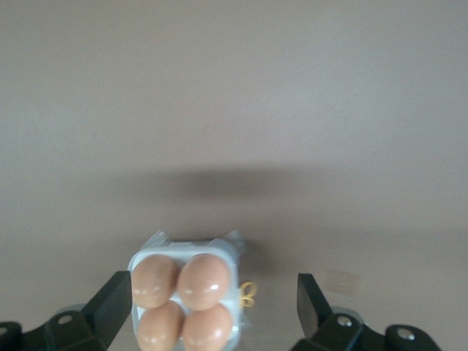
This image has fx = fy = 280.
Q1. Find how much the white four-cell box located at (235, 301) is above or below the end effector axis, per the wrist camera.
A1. Down by 6.2 cm.

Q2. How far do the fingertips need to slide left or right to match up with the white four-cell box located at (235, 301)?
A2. Right by 1.2 cm.

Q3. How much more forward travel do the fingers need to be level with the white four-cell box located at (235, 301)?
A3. 8.1 cm.

